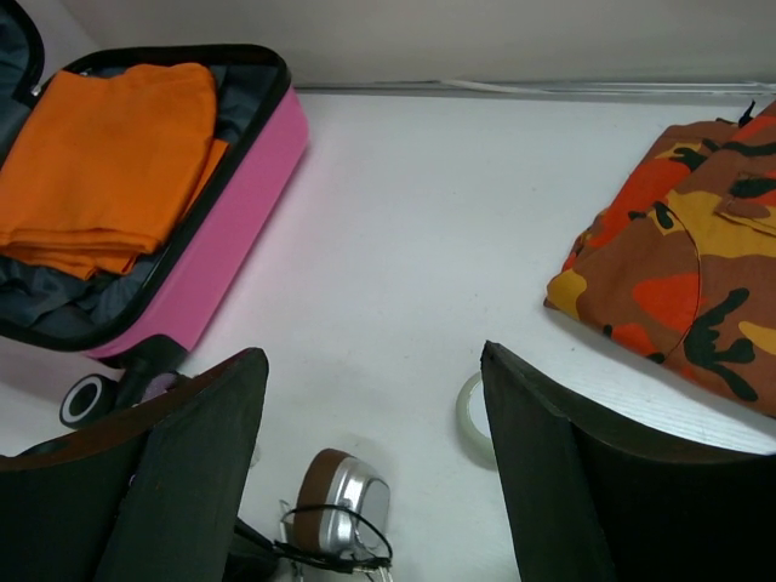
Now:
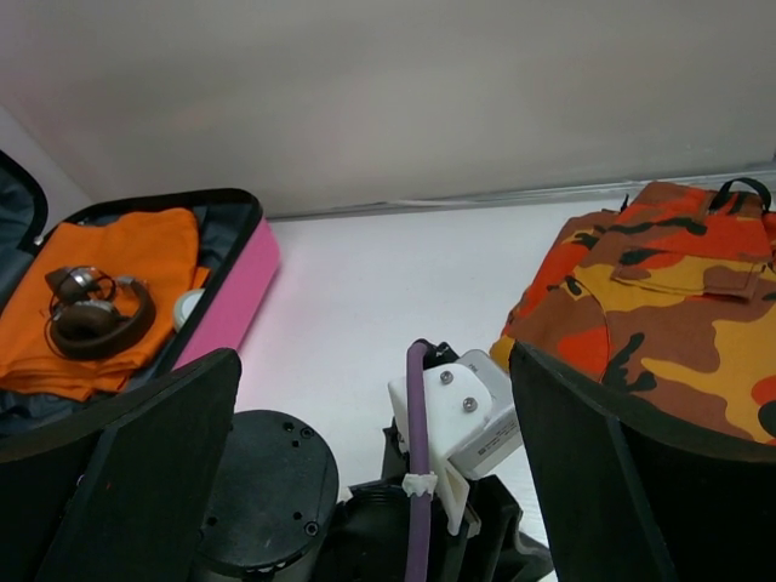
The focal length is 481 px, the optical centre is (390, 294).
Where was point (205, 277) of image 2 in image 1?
[222, 152]
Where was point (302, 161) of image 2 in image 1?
[344, 18]
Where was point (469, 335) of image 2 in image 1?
[524, 261]
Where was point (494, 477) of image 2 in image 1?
moved
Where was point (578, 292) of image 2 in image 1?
[669, 225]
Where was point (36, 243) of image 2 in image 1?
[33, 93]
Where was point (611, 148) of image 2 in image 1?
[746, 34]
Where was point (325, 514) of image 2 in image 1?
moved
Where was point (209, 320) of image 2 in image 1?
[221, 209]
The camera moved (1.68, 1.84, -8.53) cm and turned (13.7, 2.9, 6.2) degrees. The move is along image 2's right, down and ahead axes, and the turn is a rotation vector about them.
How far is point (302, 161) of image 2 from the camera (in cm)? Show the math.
Match in image 1: (344, 18)
Lens distortion: small
Without the rotation = (344, 18) rotated by (-13.7, -2.9, -6.2) degrees = (304, 160)
Shift in x = 304 - 302 = 2 px, too small to triangulate
Estimated depth ≈ 78.2 cm
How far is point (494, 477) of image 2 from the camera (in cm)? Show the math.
Match in image 1: it moved, so can't triangulate
Estimated depth ≈ 22.9 cm
